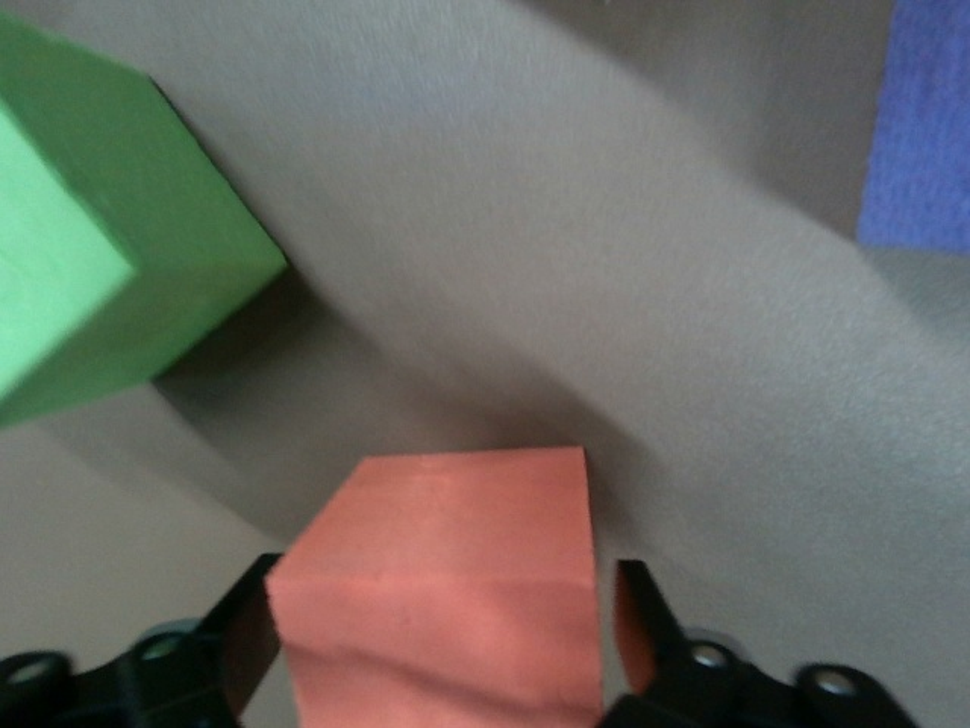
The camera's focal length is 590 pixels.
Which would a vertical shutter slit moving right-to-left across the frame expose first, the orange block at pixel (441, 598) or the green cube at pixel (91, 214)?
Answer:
the orange block
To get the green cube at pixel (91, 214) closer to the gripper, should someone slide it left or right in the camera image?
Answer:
right
